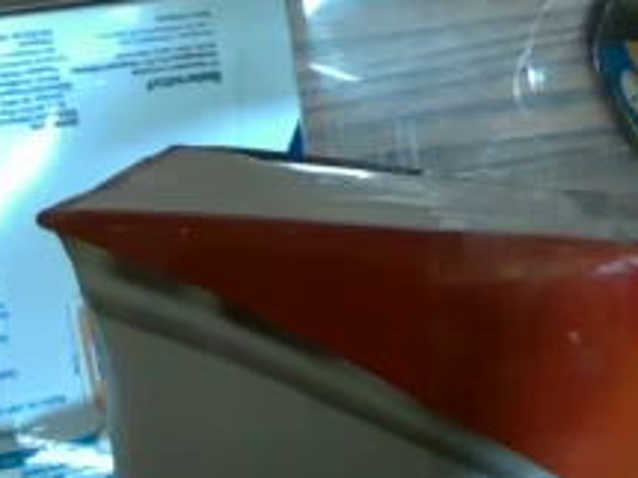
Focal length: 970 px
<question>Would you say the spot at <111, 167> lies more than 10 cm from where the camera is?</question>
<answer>yes</answer>
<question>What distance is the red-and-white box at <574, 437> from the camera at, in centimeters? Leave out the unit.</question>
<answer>6.2</answer>
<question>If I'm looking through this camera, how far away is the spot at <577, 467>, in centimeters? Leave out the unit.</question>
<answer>6.2</answer>
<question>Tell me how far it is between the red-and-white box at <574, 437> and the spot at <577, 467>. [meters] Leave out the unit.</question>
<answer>0.002</answer>
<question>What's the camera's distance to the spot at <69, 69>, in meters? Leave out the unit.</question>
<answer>0.196</answer>
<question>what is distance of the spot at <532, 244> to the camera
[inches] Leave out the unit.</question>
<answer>2.4</answer>
